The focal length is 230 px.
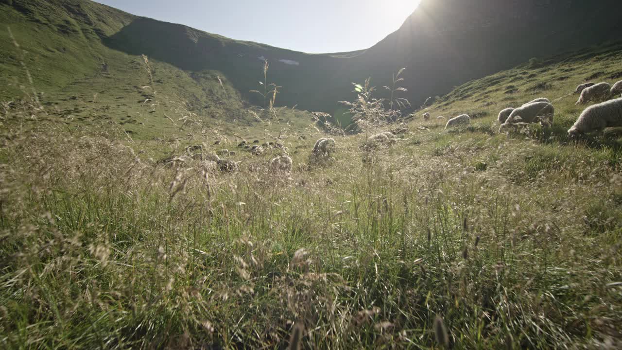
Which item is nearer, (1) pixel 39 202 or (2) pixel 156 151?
(1) pixel 39 202

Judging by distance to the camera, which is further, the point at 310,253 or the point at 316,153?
the point at 316,153

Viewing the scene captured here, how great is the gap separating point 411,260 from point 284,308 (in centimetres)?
123

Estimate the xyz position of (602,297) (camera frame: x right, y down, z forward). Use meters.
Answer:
(2.08, 0.88, 1.61)

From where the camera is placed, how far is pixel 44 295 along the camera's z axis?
4.89 ft

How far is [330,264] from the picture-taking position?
218cm

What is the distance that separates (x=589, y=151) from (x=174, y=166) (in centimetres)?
835

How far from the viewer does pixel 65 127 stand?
3.36 meters

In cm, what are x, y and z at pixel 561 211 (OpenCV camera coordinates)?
(293, 43, 263)

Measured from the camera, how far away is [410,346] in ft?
5.20

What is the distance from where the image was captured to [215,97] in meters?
73.4

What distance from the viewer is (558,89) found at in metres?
19.1

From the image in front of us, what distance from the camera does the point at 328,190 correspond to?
357 cm

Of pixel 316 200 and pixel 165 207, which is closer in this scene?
pixel 165 207

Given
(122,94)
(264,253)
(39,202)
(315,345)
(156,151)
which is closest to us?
(315,345)

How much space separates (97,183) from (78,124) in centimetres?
235

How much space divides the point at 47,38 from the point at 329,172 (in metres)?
122

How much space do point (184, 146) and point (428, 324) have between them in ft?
14.2

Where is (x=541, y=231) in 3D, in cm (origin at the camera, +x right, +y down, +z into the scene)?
(262, 65, 257)

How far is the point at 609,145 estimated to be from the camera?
18.0ft

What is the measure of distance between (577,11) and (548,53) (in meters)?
32.2

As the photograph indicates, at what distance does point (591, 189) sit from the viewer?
3.40 metres

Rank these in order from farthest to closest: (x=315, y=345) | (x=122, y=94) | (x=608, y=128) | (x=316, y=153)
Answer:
(x=122, y=94)
(x=316, y=153)
(x=608, y=128)
(x=315, y=345)
